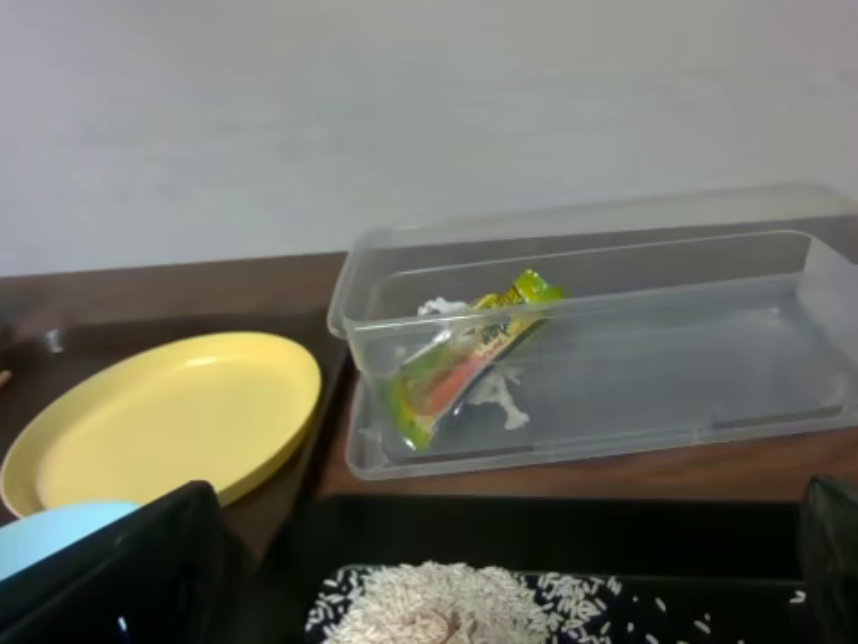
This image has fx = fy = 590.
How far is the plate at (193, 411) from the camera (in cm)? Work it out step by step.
True size ≈ 18.3 cm
Edge pixels: (23, 430), (309, 412)
Apparent size = √((309 - 23)² + (430 - 412)²) = 287 px
Depth = focal length × true size / apparent size = 590 × 18.3 / 287 = 37.6 cm
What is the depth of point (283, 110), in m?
0.551
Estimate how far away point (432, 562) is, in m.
0.279
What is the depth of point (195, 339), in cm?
44.6
